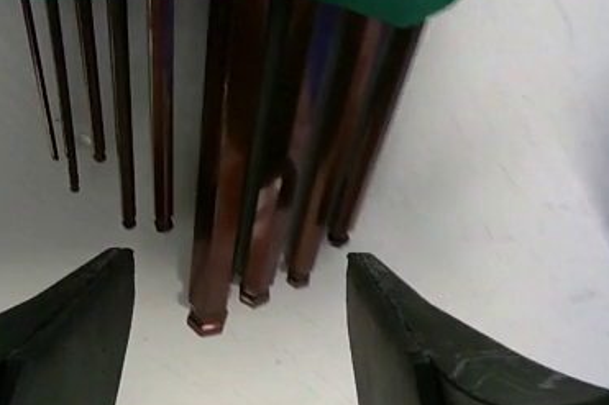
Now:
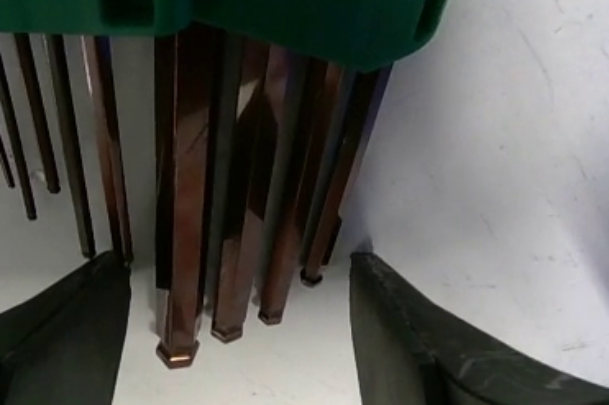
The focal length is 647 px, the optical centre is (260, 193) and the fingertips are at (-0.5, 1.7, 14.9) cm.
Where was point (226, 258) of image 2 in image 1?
[258, 223]
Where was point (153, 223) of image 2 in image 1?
[195, 187]
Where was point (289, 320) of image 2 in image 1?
[316, 283]
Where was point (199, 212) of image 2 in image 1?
[241, 173]
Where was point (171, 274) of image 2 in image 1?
[211, 236]
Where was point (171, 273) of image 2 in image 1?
[211, 234]
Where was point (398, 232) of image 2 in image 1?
[424, 185]
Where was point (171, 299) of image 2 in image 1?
[205, 265]
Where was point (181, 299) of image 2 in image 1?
[217, 262]
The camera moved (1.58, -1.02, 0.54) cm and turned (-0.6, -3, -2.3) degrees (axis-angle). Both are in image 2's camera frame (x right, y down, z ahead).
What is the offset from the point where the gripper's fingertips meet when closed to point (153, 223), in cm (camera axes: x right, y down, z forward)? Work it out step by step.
Match in image 1: (195, 187)
Lens distortion: small
With the camera's turn undone = (195, 187) rotated by (0.6, 3, 2.3) degrees = (229, 178)
Parallax in x = 229 - 153 = 76 px
Pixels from centre = 229 - 260 = -31 px
Depth = (focal length × move right - pixels from centre × move ahead) / parallax = (647 × 1.58 - (-31) × 0.54) / 76 = (1022.26 - (-16.74)) / 76 = 1039 / 76 = 13.7 cm
Right of the camera = (x - centre x) × depth / focal length = (153 - 260) × 13.7 / 647 = -2.3 cm
Down from the camera = (y - centre y) × depth / focal length = (223 - 193) × 13.7 / 647 = 0.6 cm
Offset = (right, down, depth) - fingertips = (-2.3, 0.6, 13.7) - (-0.5, 1.7, 14.9) = (-1.8, -1.1, -1.2) cm
Between the fingers? maybe
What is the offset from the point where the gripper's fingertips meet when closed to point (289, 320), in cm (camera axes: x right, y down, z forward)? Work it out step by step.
Match in image 1: (316, 283)
Lens distortion: small
With the camera's turn undone = (316, 283) rotated by (0.6, 3, 2.3) degrees = (347, 279)
Parallax in x = 347 - 289 = 58 px
Pixels from centre = 347 - 260 = 87 px
Depth = (focal length × move right - pixels from centre × move ahead) / parallax = (647 × 1.58 - 87 × 0.54) / 58 = (1022.26 - 46.98) / 58 = 975.28 / 58 = 16.8 cm
Right of the camera = (x - centre x) × depth / focal length = (289 - 260) × 16.8 / 647 = 0.8 cm
Down from the camera = (y - centre y) × depth / focal length = (320 - 193) × 16.8 / 647 = 3.3 cm
Offset = (right, down, depth) - fingertips = (0.8, 3.3, 16.8) - (-0.5, 1.7, 14.9) = (1.3, 1.6, 1.9) cm
Between the fingers? no
